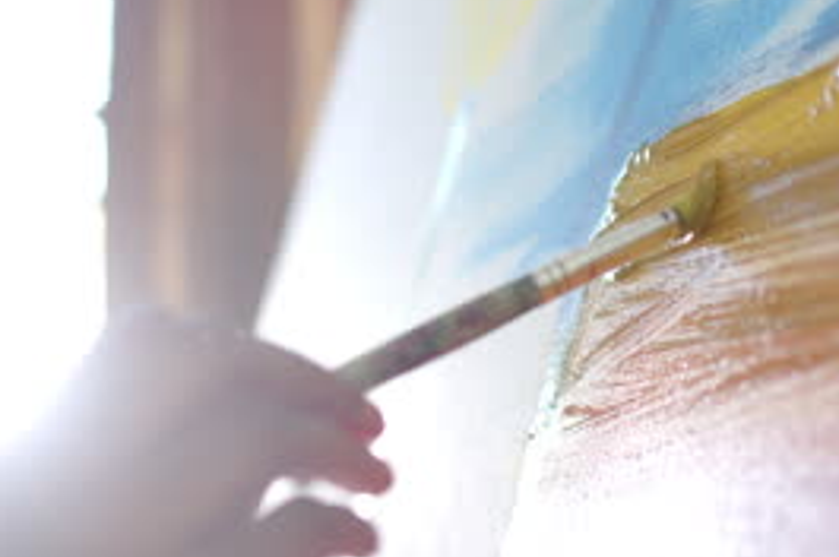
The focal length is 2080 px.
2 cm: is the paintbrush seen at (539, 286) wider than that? no
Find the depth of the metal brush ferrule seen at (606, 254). 51.0 cm
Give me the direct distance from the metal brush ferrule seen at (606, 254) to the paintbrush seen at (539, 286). 2.2 cm
